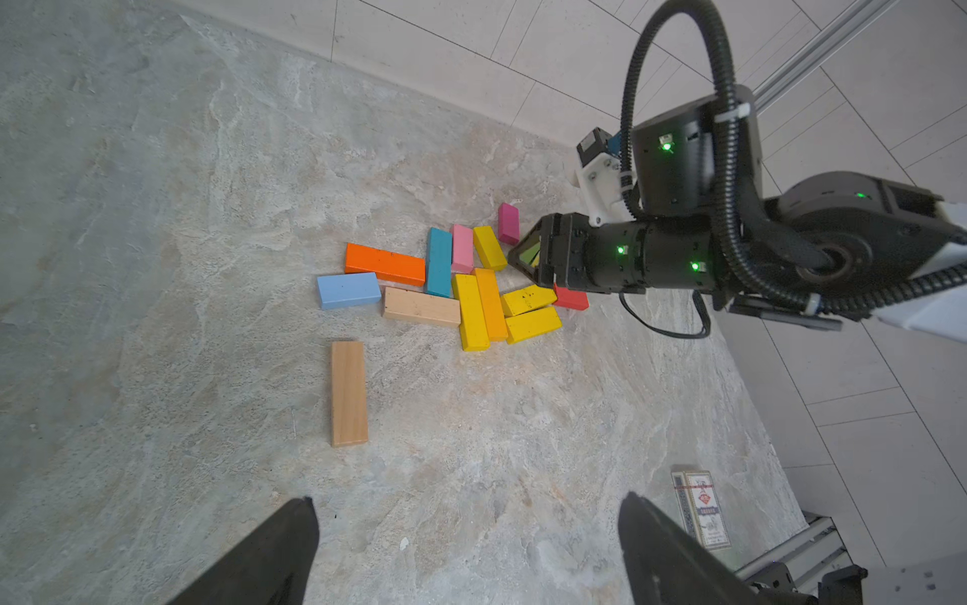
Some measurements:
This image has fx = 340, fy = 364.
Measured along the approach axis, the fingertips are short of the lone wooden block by 18 cm.
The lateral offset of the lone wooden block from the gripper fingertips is 11 cm to the left.
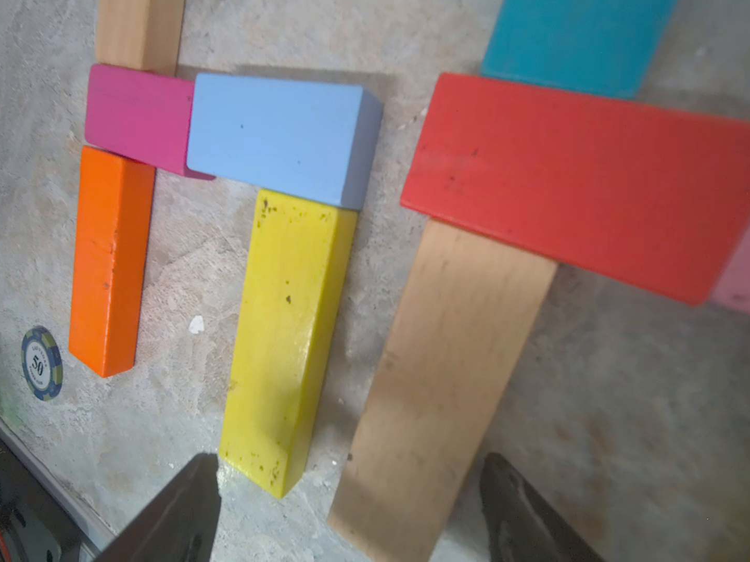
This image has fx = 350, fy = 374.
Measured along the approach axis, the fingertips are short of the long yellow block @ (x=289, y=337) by 2 cm.
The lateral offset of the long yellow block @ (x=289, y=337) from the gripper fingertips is 2 cm to the left.
